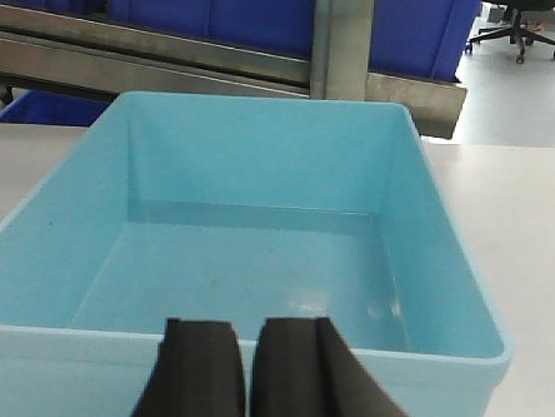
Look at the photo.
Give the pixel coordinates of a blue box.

<233, 164>

